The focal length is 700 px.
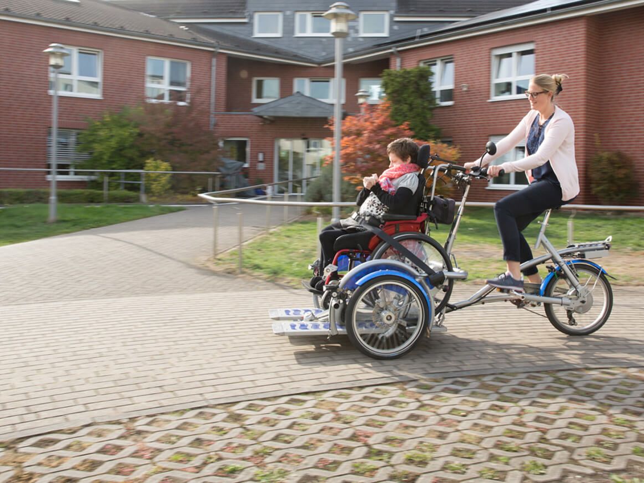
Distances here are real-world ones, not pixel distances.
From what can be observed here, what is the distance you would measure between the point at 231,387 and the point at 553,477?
2.09m

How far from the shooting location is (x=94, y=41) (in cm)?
2627

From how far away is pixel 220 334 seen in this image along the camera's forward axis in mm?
5973

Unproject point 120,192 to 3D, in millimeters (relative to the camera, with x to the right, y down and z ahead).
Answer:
(-6134, -1494, 21065)

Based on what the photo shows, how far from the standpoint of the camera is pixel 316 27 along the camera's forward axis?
119ft

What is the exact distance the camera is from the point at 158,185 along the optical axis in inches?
847

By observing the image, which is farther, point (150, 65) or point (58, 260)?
point (150, 65)

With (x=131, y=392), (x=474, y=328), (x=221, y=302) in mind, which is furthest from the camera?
(x=221, y=302)

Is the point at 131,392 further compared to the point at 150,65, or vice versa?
the point at 150,65

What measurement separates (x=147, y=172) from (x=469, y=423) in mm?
18399

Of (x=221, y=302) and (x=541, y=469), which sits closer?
(x=541, y=469)

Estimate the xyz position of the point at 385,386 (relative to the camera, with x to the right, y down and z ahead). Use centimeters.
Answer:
(42, 96, 464)

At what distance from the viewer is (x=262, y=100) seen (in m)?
33.4

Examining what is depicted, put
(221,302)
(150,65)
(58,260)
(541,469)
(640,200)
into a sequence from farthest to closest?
(150,65), (640,200), (58,260), (221,302), (541,469)

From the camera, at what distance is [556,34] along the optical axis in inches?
844

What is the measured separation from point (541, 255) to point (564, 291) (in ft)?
1.18

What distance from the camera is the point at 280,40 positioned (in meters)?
36.2

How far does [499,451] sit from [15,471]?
7.77 feet

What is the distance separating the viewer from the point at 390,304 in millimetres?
5275

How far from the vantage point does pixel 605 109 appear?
21.1m

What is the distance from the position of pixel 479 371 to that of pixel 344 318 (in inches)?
41.2

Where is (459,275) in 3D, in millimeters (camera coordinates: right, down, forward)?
(1102, 268, 5620)

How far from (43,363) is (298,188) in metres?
22.0
